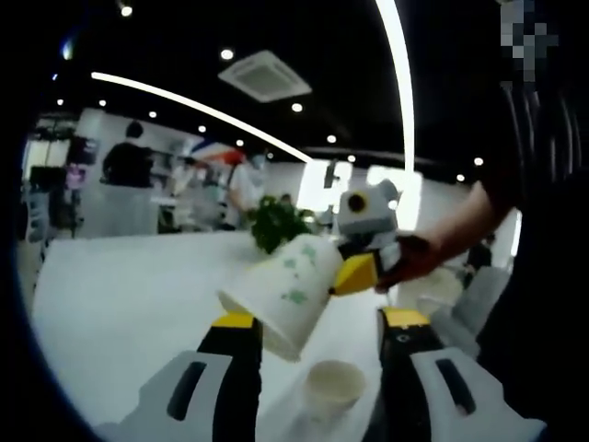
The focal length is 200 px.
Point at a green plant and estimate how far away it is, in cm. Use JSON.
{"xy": [277, 223], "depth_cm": 80.7}
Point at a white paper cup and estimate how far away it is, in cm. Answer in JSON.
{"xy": [336, 382], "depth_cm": 18.7}
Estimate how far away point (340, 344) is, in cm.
39.8
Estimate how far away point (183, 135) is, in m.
3.812
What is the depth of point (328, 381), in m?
0.188
